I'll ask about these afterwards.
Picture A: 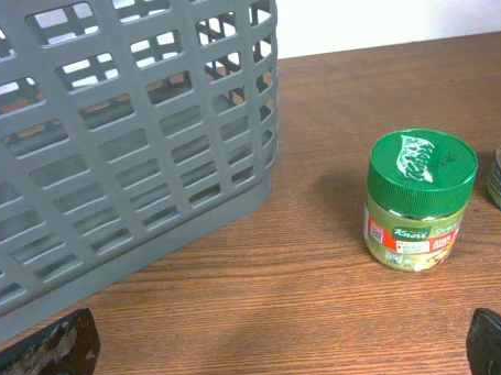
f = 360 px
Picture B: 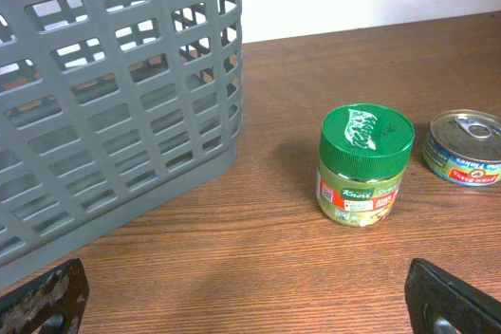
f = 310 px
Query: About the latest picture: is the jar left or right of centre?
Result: Right.
